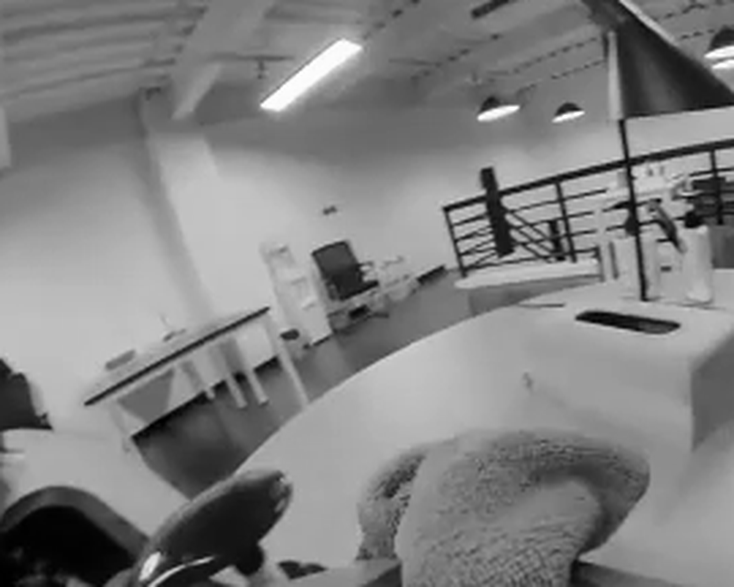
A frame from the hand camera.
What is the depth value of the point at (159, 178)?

About 4.02 m.

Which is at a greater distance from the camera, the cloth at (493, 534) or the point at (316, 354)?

The point at (316, 354).

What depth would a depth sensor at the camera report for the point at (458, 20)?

Estimated at 3.96 m.

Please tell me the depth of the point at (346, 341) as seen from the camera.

About 4.11 m from the camera.

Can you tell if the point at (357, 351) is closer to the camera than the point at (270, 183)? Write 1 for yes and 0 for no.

1

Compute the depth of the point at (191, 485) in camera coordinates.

I'd say 2.35 m.

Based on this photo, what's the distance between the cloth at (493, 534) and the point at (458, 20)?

It's about 4.93 m.

